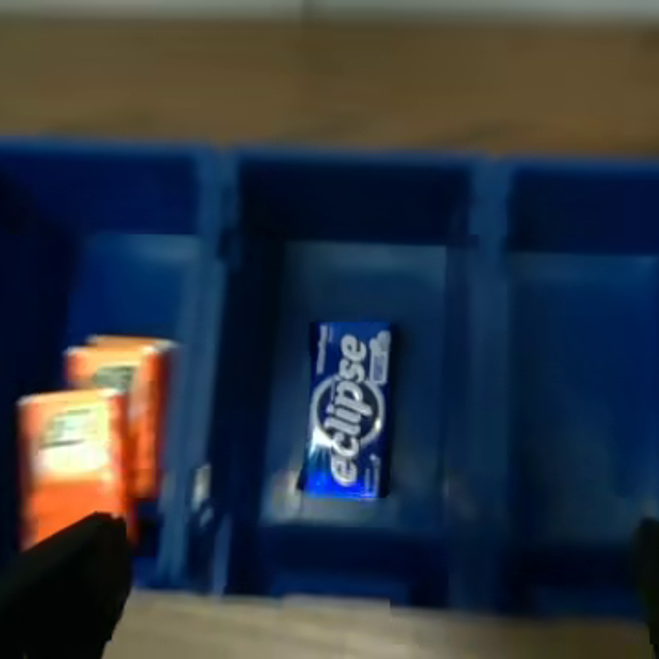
Question: In which lateral direction, left or right, does the blue three-compartment tray near 566,277 sit relative to the gripper?
Answer: right

Question: Compute the distance along the gripper's forward axis from the finger tips to the blue three-compartment tray near 566,277. Report lengths in mm. No need to be exact. Just the number.
Answer: 195

